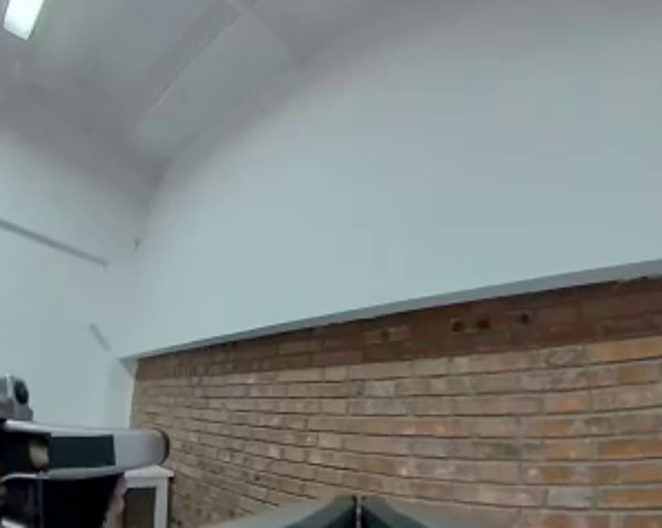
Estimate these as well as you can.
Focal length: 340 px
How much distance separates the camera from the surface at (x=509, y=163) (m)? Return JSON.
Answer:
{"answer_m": 0.93}
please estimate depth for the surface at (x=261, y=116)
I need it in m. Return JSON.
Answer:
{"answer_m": 2.13}
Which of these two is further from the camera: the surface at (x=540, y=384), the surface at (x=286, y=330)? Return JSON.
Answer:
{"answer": "surface at (x=286, y=330)"}
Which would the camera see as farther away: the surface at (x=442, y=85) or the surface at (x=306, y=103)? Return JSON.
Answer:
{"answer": "surface at (x=306, y=103)"}
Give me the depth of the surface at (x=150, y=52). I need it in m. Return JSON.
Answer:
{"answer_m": 2.16}
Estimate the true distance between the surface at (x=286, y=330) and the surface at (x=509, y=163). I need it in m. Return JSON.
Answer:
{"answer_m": 0.98}
